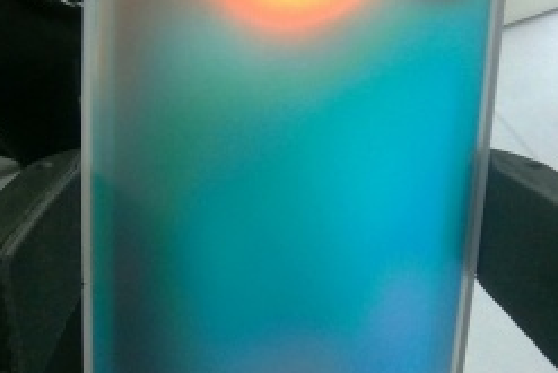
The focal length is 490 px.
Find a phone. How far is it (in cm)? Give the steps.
Position in the image: (292, 23)
Opposite edges: (84, 153), (486, 153)
Span in the image = 486 − 84 = 402 px
Physical span ≈ 6.6 cm
Depth = focal length × physical span ÷ span in the image = 490 × 6.6 ÷ 402 = 8.0 cm
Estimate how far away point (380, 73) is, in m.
0.08
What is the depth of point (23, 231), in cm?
6.5
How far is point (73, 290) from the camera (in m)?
0.08
